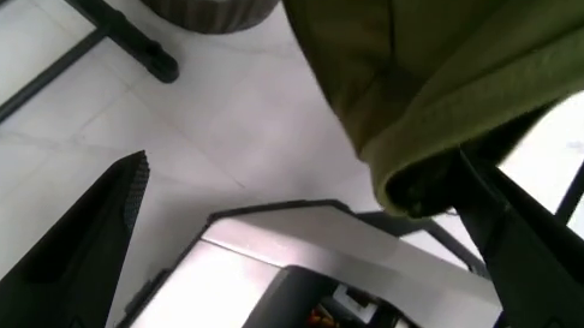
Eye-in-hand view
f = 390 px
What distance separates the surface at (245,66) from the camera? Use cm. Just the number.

72.1

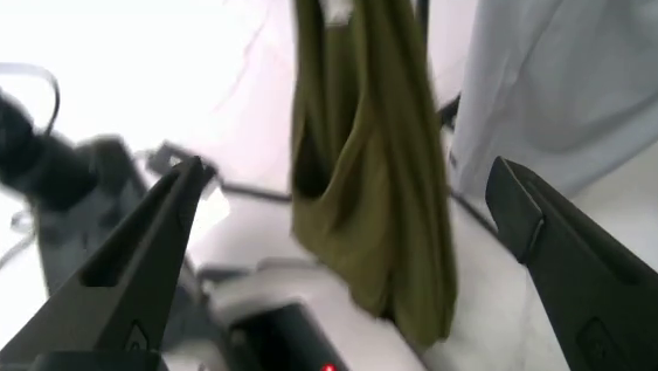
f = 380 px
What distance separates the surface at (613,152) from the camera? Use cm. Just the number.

52.9

